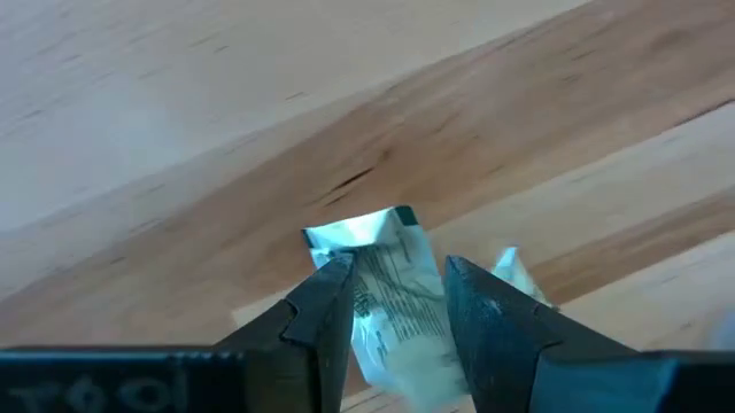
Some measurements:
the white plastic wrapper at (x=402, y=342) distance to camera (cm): 10.6
